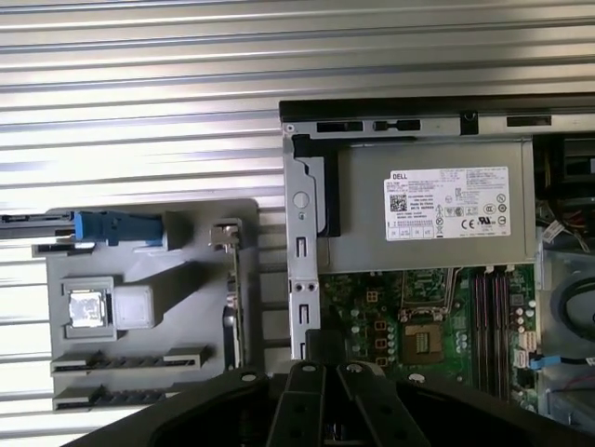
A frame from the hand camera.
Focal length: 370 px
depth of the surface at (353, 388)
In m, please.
0.101 metres
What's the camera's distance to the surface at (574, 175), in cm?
22.9 centimetres
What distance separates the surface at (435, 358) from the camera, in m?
0.370 metres
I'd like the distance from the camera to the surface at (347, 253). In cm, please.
22.4 centimetres
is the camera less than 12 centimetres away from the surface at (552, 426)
yes
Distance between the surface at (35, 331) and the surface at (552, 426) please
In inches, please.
17.7 inches
